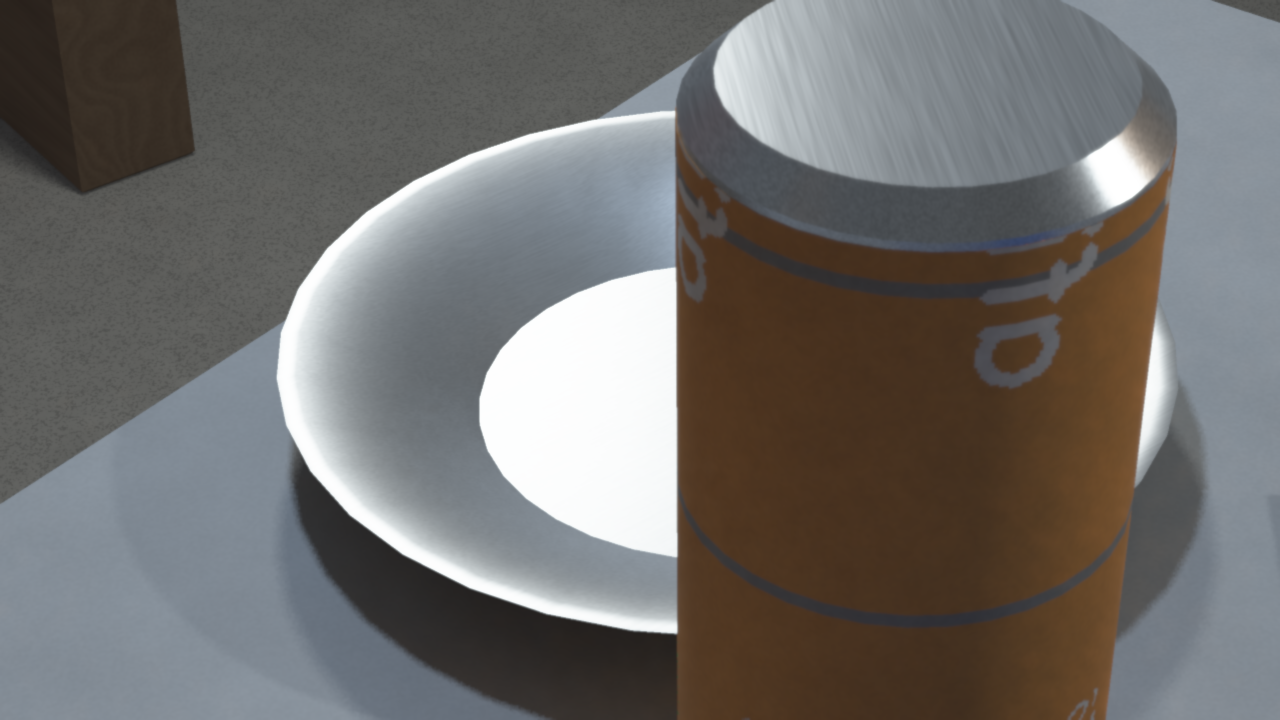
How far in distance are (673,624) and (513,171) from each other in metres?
0.130

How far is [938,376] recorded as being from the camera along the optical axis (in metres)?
0.274

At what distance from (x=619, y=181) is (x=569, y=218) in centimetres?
1.3

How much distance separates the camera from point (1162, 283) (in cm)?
48.8

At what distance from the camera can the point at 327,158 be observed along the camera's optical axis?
214.9cm

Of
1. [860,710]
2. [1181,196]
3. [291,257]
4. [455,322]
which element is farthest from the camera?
[291,257]

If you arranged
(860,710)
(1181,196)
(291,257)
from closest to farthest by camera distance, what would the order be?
1. (860,710)
2. (1181,196)
3. (291,257)

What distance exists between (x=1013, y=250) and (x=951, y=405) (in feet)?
0.063

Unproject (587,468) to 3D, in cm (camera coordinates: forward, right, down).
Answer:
(44.0, -0.9, 1.8)

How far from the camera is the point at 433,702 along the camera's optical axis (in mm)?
401

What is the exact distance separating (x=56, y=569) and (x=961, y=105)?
0.204 meters

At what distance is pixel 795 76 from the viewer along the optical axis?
0.283 meters

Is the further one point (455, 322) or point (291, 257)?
point (291, 257)

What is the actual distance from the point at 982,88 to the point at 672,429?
17.4 cm

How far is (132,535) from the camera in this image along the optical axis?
43.3 cm

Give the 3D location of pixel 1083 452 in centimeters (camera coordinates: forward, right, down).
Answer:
(28.7, 4.7, 1.0)

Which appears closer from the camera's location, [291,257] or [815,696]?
[815,696]

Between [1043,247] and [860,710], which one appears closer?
[1043,247]

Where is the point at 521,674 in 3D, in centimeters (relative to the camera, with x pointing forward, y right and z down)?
(40.6, -1.8, 4.7)

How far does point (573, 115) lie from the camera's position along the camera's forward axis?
219.9 centimetres

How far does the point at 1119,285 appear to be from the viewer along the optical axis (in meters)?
0.277

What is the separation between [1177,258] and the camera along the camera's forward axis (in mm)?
495

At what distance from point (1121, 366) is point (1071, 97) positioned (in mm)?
29
